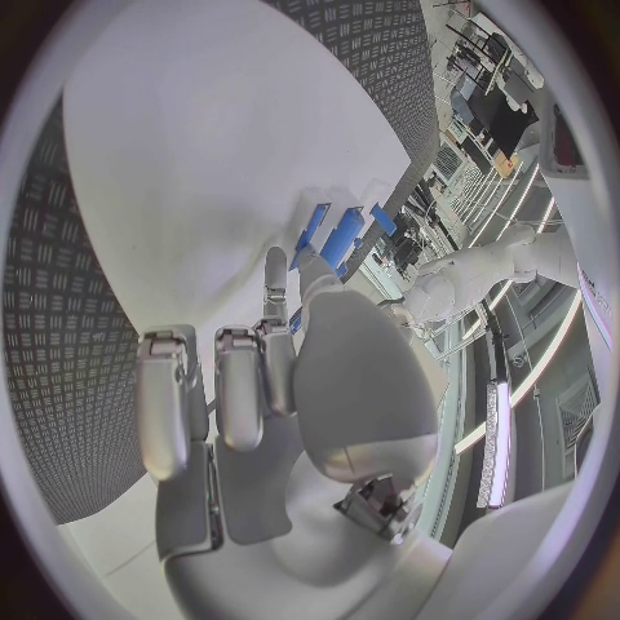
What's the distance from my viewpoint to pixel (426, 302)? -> 30.7 cm.
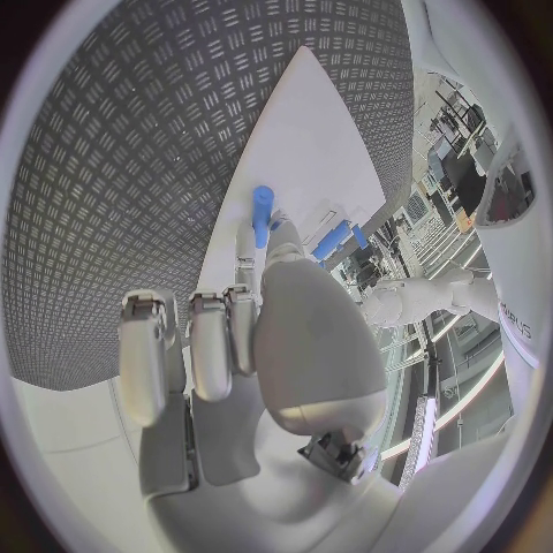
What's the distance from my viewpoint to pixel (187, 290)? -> 16.9 cm.
